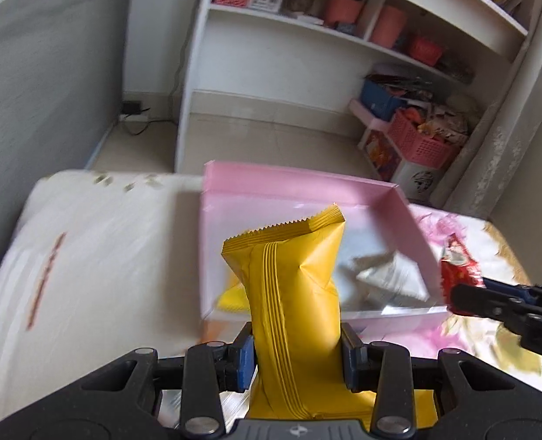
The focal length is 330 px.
**Compute the norm of the vector from the yellow packet near (295, 302) to the spot near (392, 278). Use inches. Digits only.**
7.3

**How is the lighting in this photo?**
Soft indoor light with some bright patches

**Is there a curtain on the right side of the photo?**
Yes, a light-coloured curtain hangs on the right side.

**Need the camera-distance difference: the point at (360, 93) minus the point at (437, 380). Use inches. Digits only.**
45.5

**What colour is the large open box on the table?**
The large open box is pink.

